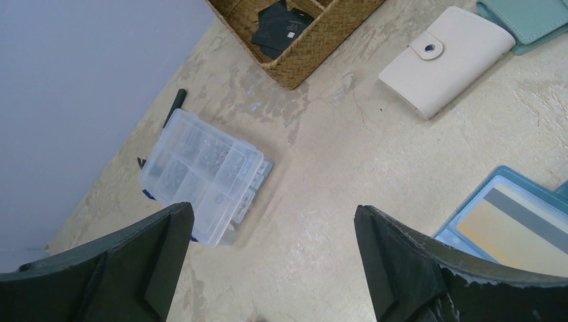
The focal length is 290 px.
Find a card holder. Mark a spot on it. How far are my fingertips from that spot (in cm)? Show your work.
Where the fingertips would meet: pixel (273, 210), depth ≈ 14.8 cm
Card holder: pixel (462, 43), depth ≈ 28.3 cm
Ahead = object depth - fingertip depth = 28.3 - 14.8 = 13.5 cm
Right of the fingertips ≈ 18.1 cm
Down from the fingertips ≈ -14.2 cm
Straight-line distance = √(ahead² + right² + down²) = √(13.5² + 18.1² + (-14.2)²) = 26.7 cm
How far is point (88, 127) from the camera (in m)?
0.546
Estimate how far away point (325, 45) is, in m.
0.372
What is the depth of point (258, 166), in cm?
35.5
